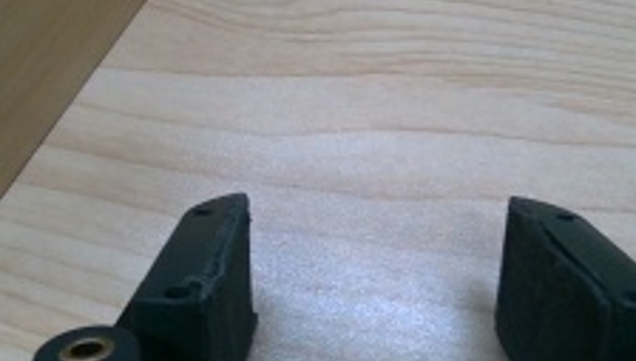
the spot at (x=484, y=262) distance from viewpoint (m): 0.11
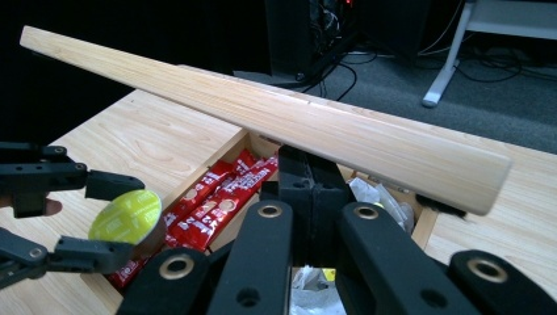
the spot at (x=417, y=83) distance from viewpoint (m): 1.58
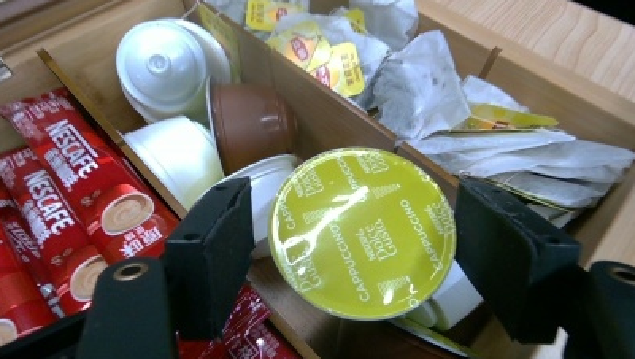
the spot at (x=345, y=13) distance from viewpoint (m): 0.18
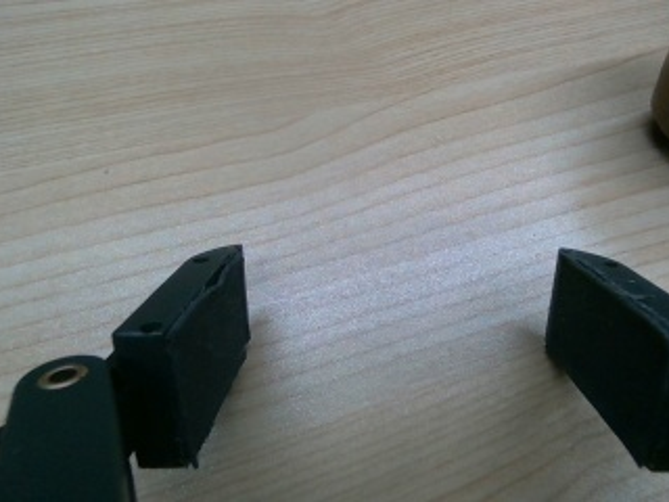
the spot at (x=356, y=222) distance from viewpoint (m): 0.12
